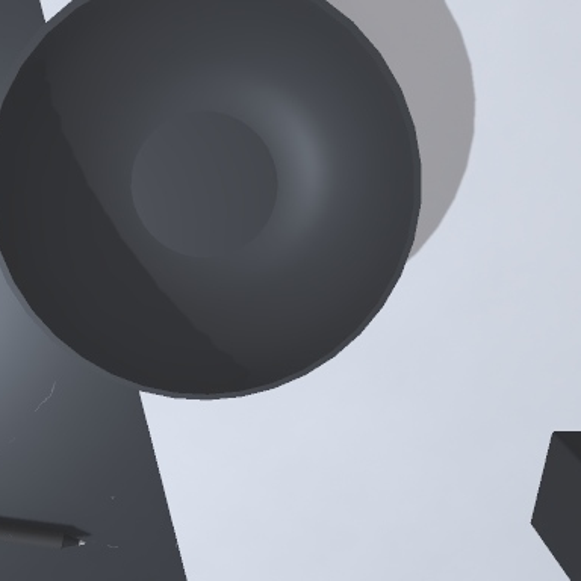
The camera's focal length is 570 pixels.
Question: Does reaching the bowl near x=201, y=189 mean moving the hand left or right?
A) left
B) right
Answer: A

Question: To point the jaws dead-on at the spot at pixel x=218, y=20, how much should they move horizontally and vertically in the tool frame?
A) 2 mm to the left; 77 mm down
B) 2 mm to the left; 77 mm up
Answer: B

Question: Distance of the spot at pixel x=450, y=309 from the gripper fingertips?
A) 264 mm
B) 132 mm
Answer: A

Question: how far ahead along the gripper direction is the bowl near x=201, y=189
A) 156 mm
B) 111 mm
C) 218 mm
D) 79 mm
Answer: C

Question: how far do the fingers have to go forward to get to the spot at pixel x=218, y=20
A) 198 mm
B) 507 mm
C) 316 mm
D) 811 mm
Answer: A

